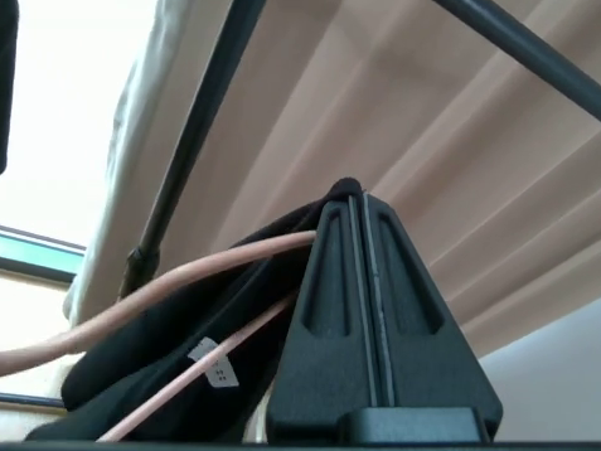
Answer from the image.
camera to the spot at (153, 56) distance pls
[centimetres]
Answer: 48.1 centimetres or so.
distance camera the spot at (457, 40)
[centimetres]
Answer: Looks like 45.9 centimetres.
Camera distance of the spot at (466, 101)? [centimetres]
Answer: Close to 52.0 centimetres.
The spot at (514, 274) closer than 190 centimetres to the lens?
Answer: Yes
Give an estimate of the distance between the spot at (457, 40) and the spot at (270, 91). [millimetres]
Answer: 235 millimetres
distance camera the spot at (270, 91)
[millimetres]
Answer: Maybe 525 millimetres.
